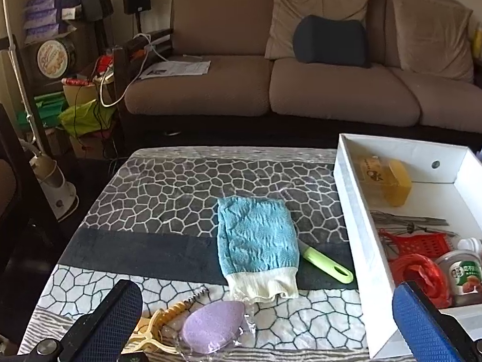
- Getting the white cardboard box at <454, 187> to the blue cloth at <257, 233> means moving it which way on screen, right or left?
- left
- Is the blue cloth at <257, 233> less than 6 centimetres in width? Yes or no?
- no
